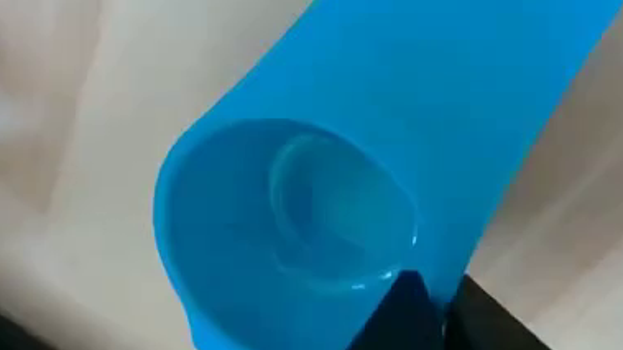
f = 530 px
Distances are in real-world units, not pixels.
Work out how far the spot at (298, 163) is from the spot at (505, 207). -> 5.1 centimetres
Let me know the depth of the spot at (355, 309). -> 12.8 centimetres
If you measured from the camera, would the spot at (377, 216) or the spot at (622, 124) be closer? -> The spot at (622, 124)
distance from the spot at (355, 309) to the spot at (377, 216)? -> 2.3 centimetres
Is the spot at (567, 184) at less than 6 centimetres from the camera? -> No
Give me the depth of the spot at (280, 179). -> 13.4 centimetres
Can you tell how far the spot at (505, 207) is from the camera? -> 12.1 centimetres
